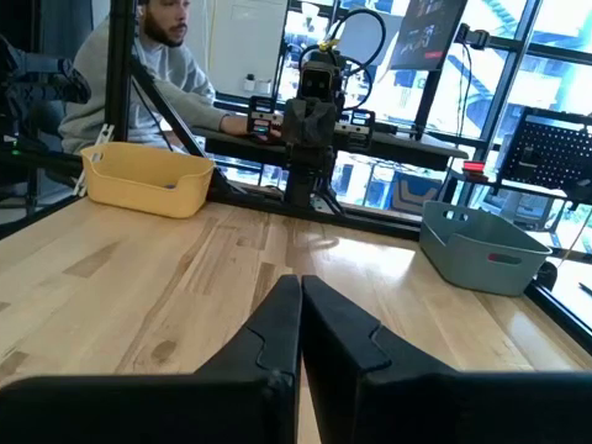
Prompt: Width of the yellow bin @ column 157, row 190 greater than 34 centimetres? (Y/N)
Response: N

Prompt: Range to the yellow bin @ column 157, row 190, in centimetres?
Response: 62.6 centimetres

